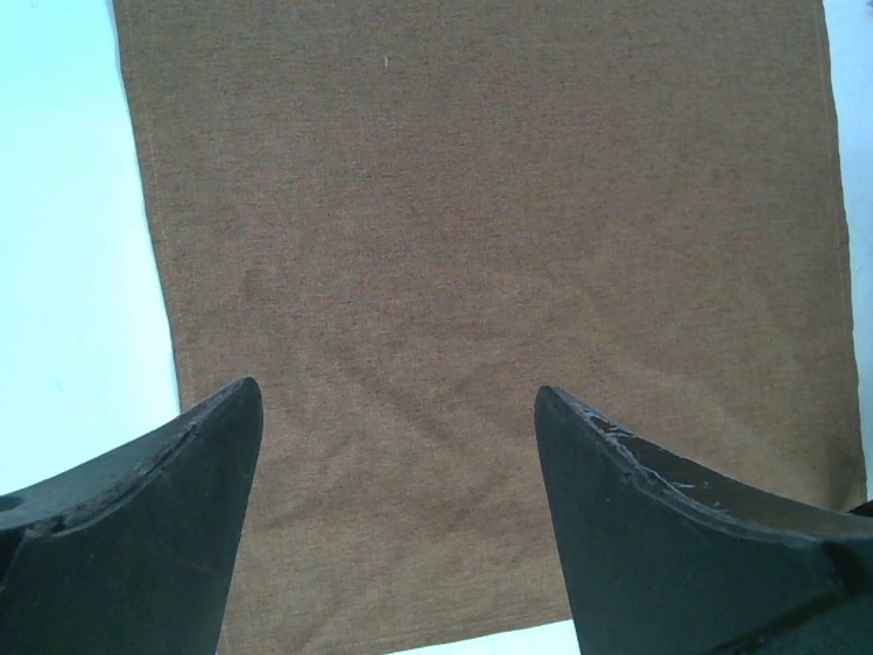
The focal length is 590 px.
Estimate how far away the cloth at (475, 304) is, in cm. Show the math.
Real size ≈ 47.7 cm
Opposite edges: (172, 334), (848, 269)
Size in pixels = √((848 − 172)² + (334 − 269)²) = 679 px
Distance from the camera = focal length × real size ÷ size in pixels = 590 × 47.7 ÷ 679 = 41.4 cm
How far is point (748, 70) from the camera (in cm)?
41.1
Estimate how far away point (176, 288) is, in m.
0.349
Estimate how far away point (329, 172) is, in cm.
36.3
